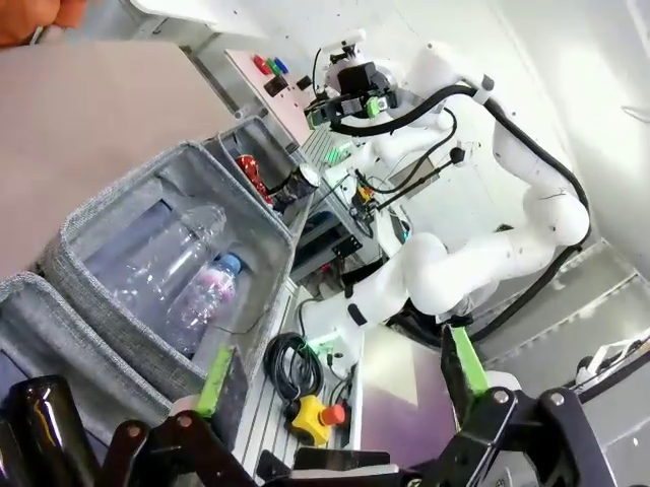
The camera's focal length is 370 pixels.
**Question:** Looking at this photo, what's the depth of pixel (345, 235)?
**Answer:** 197.5 cm from the camera.

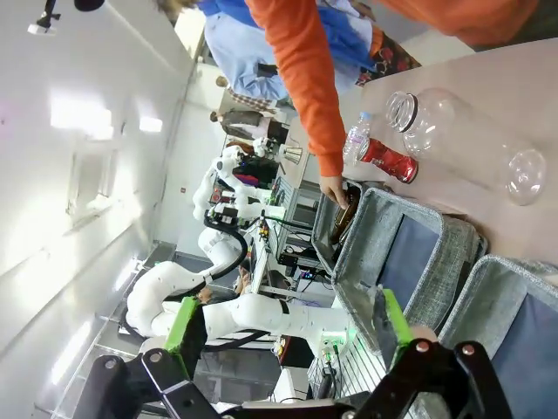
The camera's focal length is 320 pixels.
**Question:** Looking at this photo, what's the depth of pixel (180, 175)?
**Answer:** 507.4 cm from the camera.

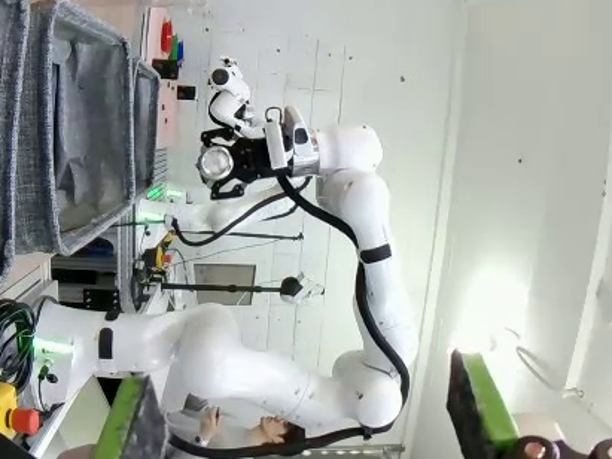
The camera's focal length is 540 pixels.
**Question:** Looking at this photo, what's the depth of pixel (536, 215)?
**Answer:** 258.9 cm from the camera.

